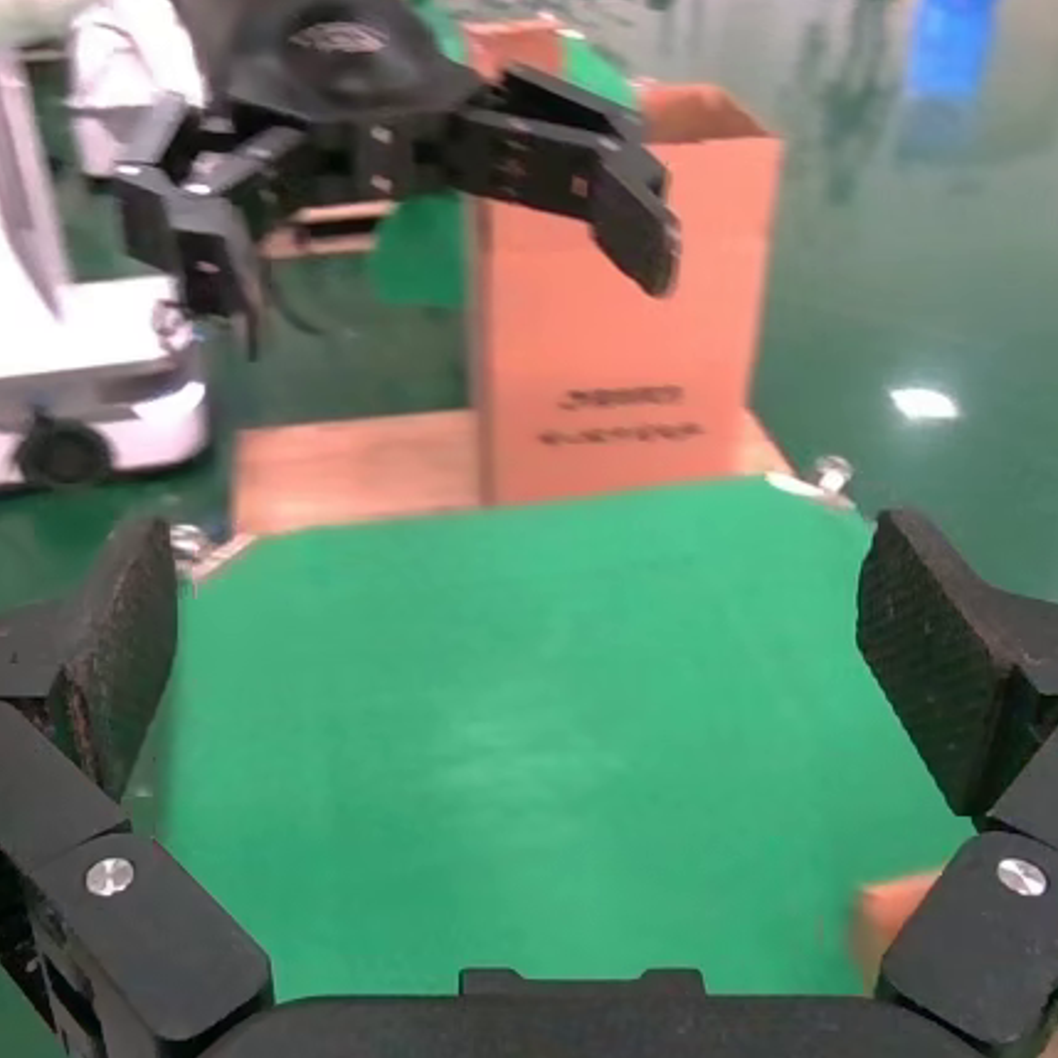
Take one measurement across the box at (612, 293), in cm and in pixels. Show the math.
Physical span ≈ 41.1 cm
Edges: (472, 293), (763, 293)
Span in pixels = 763 − 472 = 291 px
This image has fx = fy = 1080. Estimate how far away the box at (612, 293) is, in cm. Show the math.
Depth = focal length × physical span / span in pixels = 1080 × 41.1 / 291 = 152.5 cm
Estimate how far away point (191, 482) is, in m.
2.373
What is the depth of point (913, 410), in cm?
223.4
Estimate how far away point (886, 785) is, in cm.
70.8
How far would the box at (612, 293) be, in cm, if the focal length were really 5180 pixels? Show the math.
Depth = focal length × physical span / span in pixels = 5180 × 41.1 / 291 = 731.6 cm
